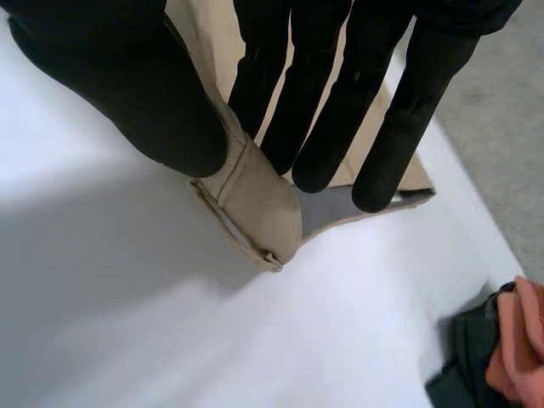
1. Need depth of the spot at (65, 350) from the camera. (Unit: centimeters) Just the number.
13.9
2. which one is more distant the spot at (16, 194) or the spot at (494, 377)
spot at (494, 377)
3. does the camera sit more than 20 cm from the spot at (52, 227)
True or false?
false
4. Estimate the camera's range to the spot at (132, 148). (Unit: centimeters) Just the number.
19.7
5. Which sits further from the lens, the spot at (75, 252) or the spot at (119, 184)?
spot at (119, 184)
